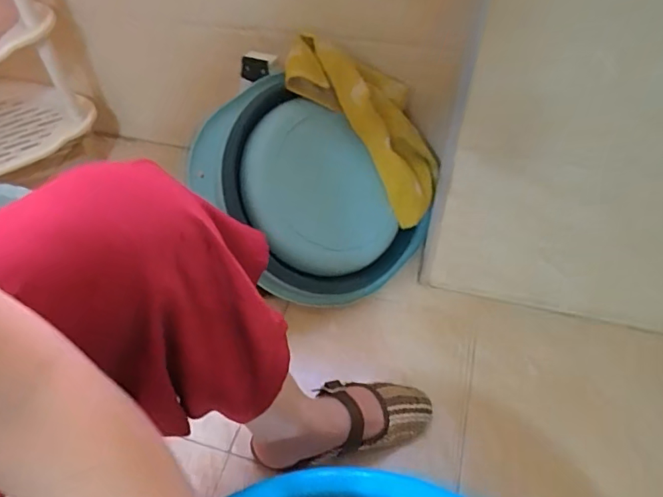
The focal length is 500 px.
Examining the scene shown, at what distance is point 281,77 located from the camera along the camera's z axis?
75.6 centimetres

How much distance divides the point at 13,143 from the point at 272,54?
602 mm

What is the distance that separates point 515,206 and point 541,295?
0.614 feet

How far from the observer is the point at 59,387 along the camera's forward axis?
0.741 ft

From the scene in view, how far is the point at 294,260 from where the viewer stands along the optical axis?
76.9 cm

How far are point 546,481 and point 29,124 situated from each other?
1122 millimetres

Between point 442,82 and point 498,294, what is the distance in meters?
0.375

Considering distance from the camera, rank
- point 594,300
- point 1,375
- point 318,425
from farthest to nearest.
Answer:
1. point 594,300
2. point 318,425
3. point 1,375

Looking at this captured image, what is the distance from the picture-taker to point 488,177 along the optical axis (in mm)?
653

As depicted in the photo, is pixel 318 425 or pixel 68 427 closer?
pixel 68 427

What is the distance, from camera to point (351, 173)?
0.787 m

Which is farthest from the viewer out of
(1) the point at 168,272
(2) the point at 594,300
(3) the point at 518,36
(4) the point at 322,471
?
(2) the point at 594,300

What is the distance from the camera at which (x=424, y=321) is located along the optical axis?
0.789 m

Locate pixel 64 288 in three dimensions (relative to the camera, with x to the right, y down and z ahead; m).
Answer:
(-0.162, 0.025, 0.294)

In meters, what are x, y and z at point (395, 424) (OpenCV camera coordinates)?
(0.084, 0.232, 0.666)

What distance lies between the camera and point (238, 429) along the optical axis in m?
0.674

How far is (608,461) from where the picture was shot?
2.186 feet

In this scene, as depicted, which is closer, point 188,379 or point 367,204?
point 188,379

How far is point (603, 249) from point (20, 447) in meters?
0.712

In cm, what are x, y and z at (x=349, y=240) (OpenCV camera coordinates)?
(2.7, -1.3, 76.7)

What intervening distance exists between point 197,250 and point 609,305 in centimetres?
66.7

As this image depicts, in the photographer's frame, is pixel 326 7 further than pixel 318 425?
Yes

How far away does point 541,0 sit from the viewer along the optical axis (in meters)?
0.633
